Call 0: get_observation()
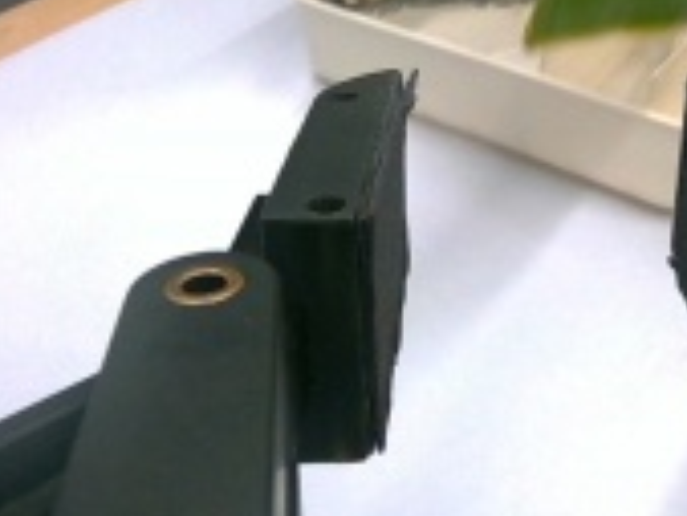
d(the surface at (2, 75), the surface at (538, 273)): 28.9 centimetres
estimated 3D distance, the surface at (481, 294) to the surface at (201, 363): 27.5 centimetres
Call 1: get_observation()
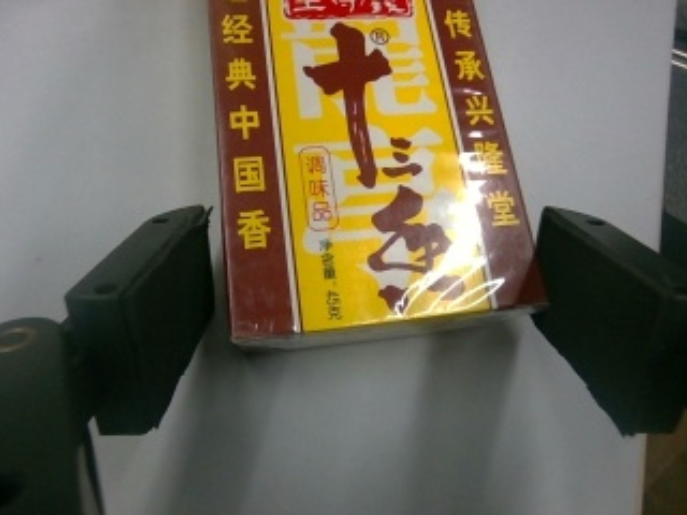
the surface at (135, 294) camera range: 6.3 centimetres
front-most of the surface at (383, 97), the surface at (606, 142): the surface at (383, 97)
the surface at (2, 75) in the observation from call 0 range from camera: 46.4 centimetres
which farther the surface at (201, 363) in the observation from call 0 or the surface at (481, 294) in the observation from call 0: the surface at (481, 294) in the observation from call 0
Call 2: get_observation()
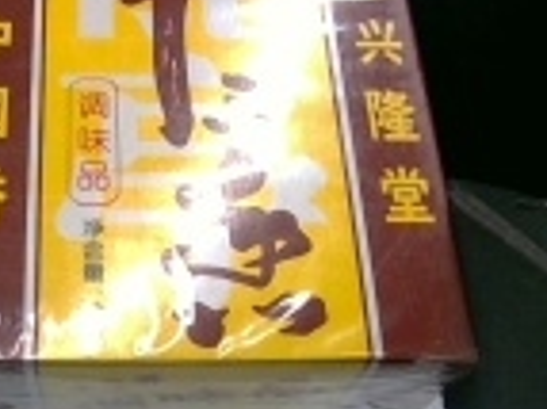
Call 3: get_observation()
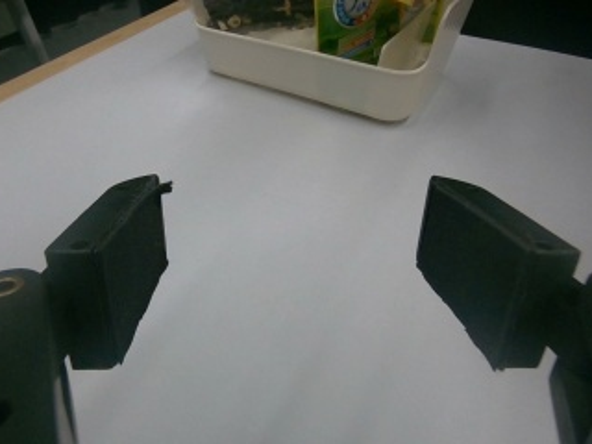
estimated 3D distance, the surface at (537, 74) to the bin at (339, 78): 22.6 centimetres
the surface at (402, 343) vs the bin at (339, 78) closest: the surface at (402, 343)
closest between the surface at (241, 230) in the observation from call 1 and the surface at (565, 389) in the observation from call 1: the surface at (241, 230) in the observation from call 1
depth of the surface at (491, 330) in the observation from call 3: 8.6 centimetres
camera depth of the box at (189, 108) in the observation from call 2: 9.0 centimetres
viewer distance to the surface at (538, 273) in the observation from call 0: 34.6 centimetres
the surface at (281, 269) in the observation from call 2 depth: 8.4 centimetres
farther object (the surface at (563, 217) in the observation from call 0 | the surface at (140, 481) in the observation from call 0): the surface at (563, 217) in the observation from call 0
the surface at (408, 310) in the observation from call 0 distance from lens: 33.5 centimetres
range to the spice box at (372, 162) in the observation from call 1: 9.1 centimetres
